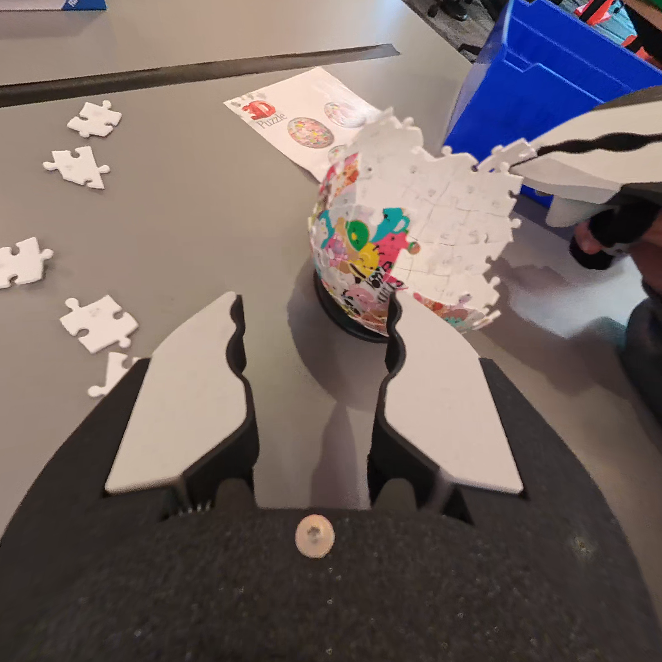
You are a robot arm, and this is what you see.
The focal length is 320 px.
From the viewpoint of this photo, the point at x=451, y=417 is 0.075 m away.
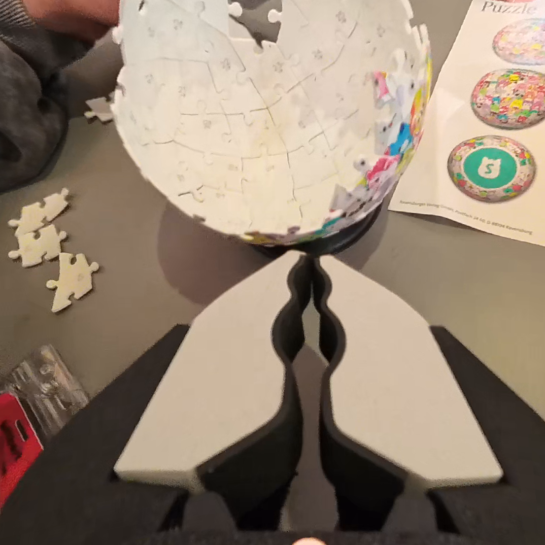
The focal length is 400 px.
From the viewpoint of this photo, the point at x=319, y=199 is 0.219 m away.
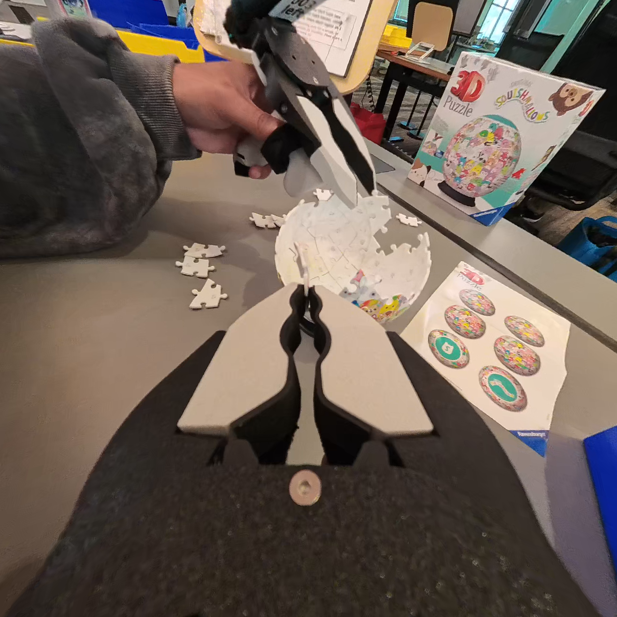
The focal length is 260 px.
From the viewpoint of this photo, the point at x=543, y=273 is 0.393 m away.
